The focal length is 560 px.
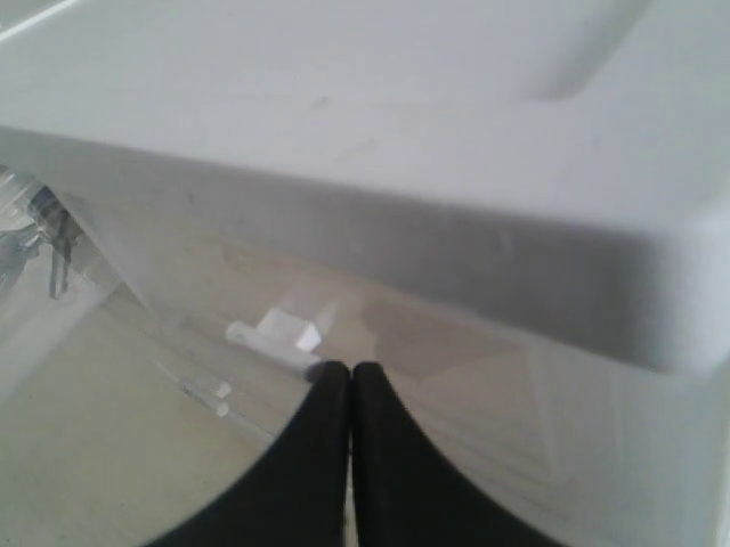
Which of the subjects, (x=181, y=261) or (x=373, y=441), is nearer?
(x=373, y=441)

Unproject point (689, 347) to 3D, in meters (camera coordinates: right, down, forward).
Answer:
(0.031, 0.009, 0.054)

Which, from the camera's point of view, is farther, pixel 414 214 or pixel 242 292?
pixel 242 292

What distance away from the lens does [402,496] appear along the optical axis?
69 millimetres

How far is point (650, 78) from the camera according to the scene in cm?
6.7

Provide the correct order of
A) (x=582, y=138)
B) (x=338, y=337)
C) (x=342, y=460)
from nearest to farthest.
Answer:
(x=582, y=138)
(x=342, y=460)
(x=338, y=337)

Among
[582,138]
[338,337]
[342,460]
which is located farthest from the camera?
[338,337]

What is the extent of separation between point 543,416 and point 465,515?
3.9 cm

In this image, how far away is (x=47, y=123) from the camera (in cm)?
13.3

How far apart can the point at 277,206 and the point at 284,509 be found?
0.136ft

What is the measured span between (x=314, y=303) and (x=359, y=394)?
0.131 feet

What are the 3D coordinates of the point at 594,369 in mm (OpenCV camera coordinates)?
(34, 17, 83)

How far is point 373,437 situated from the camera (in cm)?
8.5

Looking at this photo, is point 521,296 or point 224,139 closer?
point 521,296

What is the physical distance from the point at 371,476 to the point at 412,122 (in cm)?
4.8

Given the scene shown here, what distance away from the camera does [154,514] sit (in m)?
0.32

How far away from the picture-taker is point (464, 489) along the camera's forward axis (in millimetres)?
71

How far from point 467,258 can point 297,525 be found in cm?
3.5

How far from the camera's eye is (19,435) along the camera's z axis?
0.41 metres

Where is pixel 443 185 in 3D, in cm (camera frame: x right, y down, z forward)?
(0.9, -0.8, 6.3)

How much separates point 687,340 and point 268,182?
0.184 feet

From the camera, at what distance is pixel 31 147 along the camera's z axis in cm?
14.2

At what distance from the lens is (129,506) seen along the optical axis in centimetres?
32.9
